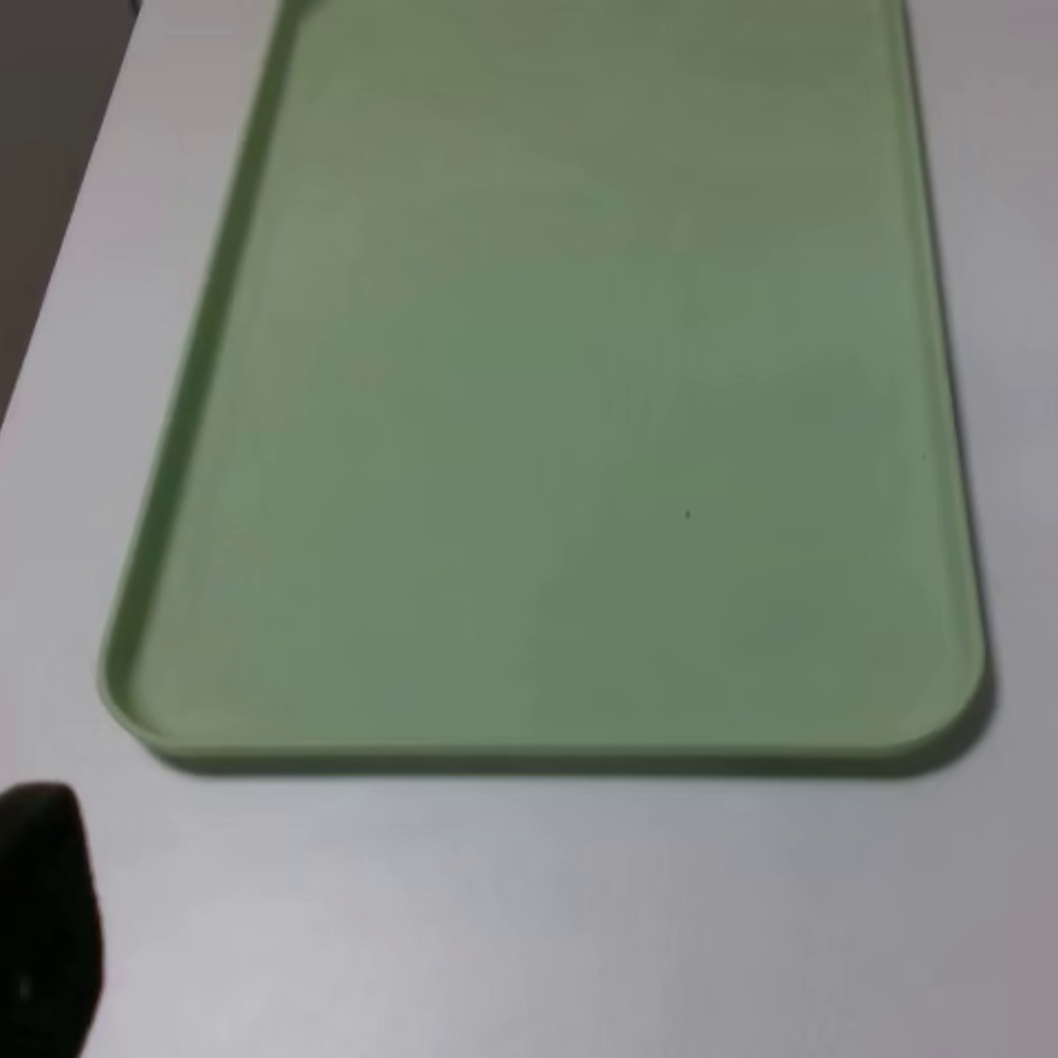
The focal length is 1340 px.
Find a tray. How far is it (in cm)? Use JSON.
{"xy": [563, 461], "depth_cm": 44.3}
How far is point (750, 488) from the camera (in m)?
0.430
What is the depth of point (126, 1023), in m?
0.355
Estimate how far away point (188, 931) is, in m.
0.368
